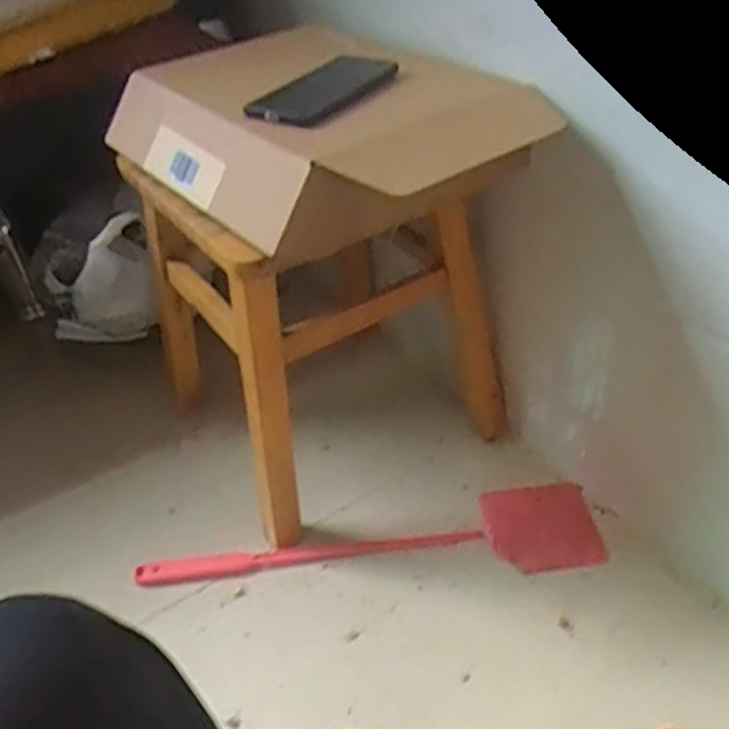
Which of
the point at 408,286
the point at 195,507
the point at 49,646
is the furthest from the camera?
the point at 195,507

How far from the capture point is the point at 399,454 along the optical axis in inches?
39.88

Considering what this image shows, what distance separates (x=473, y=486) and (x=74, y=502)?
54.2cm

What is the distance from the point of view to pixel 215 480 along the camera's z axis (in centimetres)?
99.7

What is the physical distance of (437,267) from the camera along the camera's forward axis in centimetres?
86.2

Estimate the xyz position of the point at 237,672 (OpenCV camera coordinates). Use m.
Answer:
(-0.132, 0.319, 0.793)

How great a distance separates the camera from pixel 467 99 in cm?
71.8

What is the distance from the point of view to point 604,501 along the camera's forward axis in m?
0.92

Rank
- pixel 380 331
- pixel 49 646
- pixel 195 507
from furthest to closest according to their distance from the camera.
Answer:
pixel 380 331, pixel 195 507, pixel 49 646

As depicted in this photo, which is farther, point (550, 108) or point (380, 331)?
point (380, 331)

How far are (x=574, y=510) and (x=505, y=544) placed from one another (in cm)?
10.0

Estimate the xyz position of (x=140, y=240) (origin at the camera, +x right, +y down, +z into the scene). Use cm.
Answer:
(-29.5, -16.4, 101.2)

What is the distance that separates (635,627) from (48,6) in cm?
102.6

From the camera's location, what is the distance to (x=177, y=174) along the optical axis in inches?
29.62

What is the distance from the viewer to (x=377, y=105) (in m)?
0.71

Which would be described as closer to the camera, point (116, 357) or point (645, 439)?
point (645, 439)

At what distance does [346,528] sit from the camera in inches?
36.46

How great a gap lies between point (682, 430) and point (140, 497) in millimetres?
694

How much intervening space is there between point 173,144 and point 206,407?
1.443ft

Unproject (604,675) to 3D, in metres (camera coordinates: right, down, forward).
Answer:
(0.235, 0.304, 0.750)

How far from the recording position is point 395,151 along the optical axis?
63.9 centimetres

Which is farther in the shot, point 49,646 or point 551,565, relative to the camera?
point 551,565

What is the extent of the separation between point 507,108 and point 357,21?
1.292 feet
